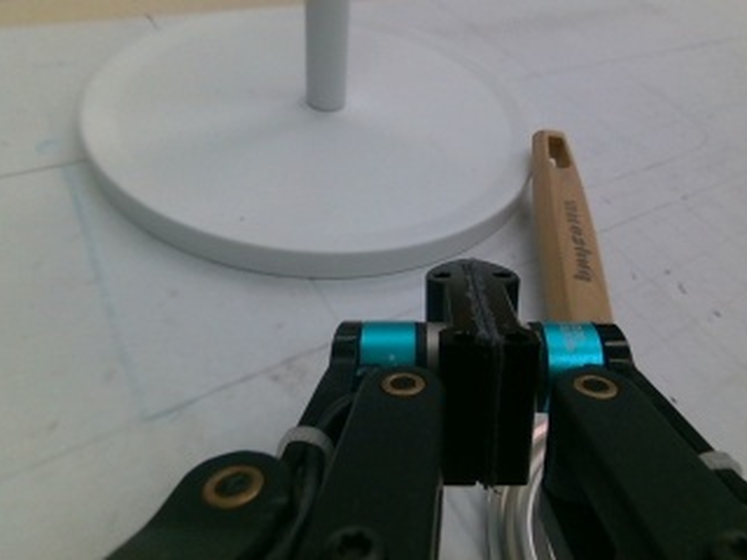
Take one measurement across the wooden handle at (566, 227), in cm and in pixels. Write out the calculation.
True span ≈ 2.0 cm
Edges: (538, 232), (591, 223)
Apparent span = √((591 − 538)² + (232 − 223)²) = 54 px
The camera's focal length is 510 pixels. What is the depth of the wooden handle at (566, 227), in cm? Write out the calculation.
Distance from the camera = focal length × true span / apparent span = 510 × 2.0 / 54 = 18.9 cm
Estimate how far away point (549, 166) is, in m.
0.215
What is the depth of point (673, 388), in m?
0.178
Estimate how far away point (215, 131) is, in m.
0.219
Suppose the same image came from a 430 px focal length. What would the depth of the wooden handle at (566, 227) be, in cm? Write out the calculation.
Distance from the camera = focal length × true span / apparent span = 430 × 2.0 / 54 = 15.9 cm
